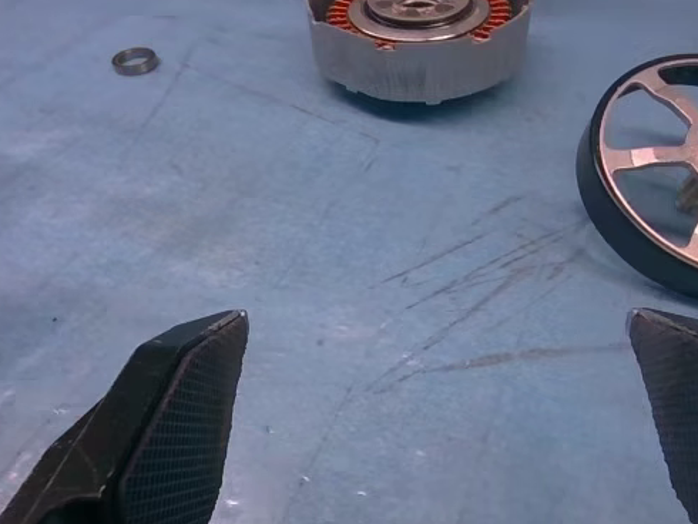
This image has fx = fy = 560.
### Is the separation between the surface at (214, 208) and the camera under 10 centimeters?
No

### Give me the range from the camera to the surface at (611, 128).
Depth: 22.5 centimeters.

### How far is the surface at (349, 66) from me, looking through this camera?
That's 23.1 centimeters.

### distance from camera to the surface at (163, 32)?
Its depth is about 30.4 centimeters.

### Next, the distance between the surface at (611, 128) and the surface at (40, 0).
It comes to 32.9 centimeters.

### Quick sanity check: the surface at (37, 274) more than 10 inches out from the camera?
No

